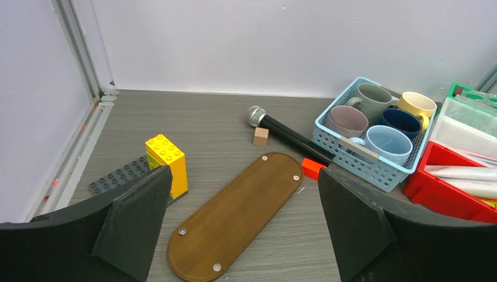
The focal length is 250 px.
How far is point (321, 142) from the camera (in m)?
0.556
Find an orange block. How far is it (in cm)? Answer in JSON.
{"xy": [311, 167], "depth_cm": 52.5}
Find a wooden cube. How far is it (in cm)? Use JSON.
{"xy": [261, 134], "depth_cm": 57.1}
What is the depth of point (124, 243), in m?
0.094
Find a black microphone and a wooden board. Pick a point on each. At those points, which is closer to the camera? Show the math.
Black microphone: pixel (295, 141), depth ≈ 56.6 cm
Wooden board: pixel (223, 226), depth ≈ 41.0 cm
Depths: 41.0 < 56.6
Closer to the camera: wooden board
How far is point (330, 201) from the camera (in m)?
0.129
